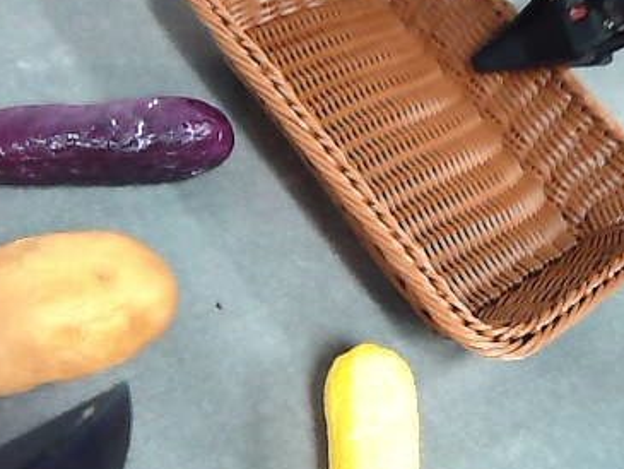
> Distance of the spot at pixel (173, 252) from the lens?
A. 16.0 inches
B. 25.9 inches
A. 16.0 inches
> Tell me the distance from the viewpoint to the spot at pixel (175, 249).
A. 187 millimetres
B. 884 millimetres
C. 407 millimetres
C. 407 millimetres
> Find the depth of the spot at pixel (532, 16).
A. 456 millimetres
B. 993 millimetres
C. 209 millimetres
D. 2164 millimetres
A. 456 millimetres
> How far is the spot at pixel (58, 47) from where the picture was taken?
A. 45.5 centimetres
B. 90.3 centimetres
A. 45.5 centimetres
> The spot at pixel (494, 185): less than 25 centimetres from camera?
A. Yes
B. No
B. No
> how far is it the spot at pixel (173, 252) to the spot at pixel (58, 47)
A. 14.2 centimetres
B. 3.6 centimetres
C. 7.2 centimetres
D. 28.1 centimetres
A. 14.2 centimetres
